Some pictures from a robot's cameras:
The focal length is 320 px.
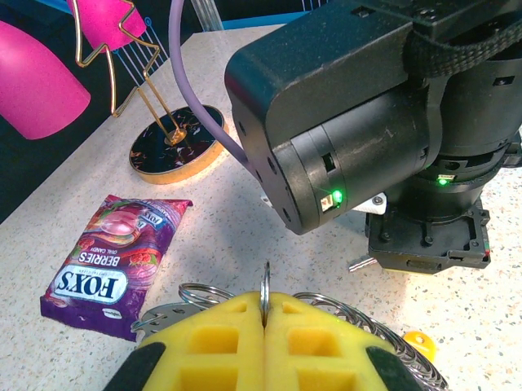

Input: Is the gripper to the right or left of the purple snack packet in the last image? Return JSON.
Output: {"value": "right"}
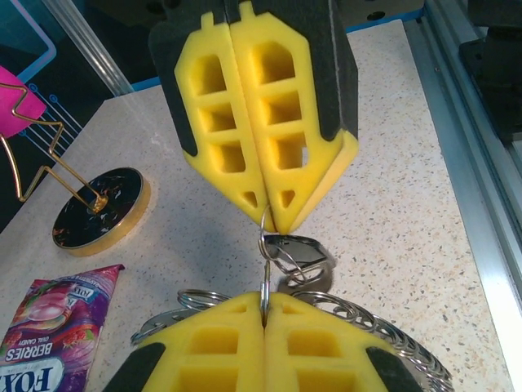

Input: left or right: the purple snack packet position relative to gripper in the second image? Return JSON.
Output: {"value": "left"}
